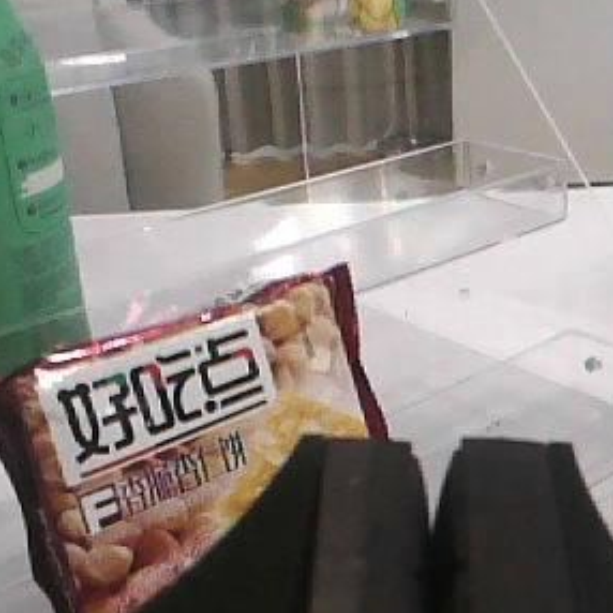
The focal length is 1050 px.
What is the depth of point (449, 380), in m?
0.60
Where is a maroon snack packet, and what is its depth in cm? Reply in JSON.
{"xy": [138, 440], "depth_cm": 34.8}
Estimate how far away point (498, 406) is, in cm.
56.9
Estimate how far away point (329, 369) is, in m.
0.40
